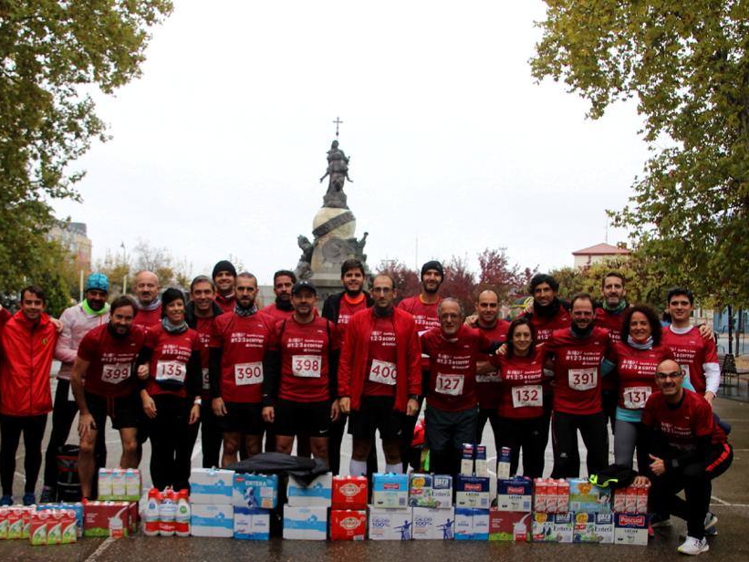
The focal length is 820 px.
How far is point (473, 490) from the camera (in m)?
6.246
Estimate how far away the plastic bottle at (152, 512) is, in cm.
620.3
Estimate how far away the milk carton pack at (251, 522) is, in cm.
616.4
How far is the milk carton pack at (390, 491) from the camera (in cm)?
616.8
